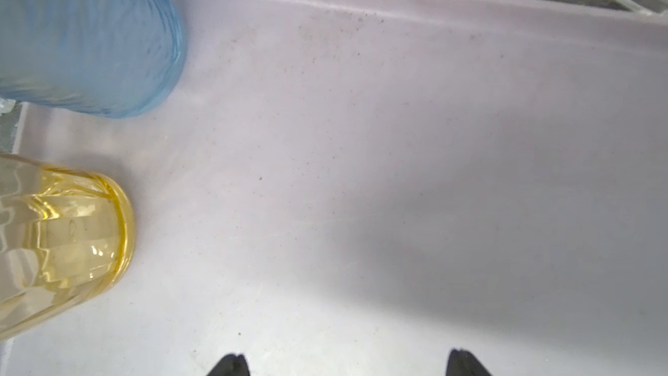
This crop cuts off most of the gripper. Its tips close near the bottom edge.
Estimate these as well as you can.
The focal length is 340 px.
How far should you strafe to line up with the tray @ (419, 170)? Reply in plain English.
3 cm to the right to line up with the tray @ (419, 170).
The tall ribbed blue tumbler @ (16, 8) sideways from the fingers: how far? Tell me briefly.
Close to 9 cm to the left.
In the wrist camera's image, what's the vertical gap between the tall ribbed blue tumbler @ (16, 8) and the gripper's pointing direction? Tell me briefly.
Shift 8 cm up to line up.
Before grasping, in my camera's picture, do I need to go up or down to point straight at the tray @ (419, 170)? Tell me briefly.
I'd say up.
With 9.9 cm more along my pointing direction, would I still be short of the tray @ (419, 170)?
no
